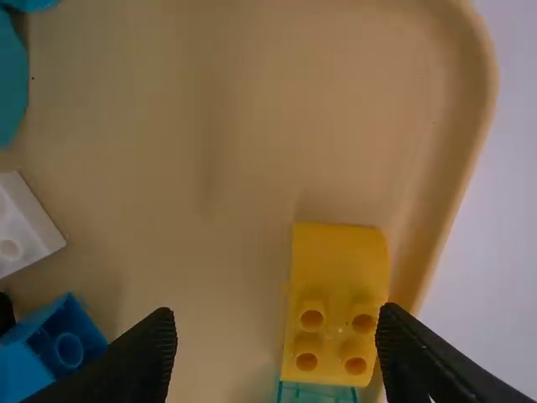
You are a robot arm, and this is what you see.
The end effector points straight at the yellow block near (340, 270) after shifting 20mm to the right and 7mm up.
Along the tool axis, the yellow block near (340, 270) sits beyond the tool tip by 16mm.
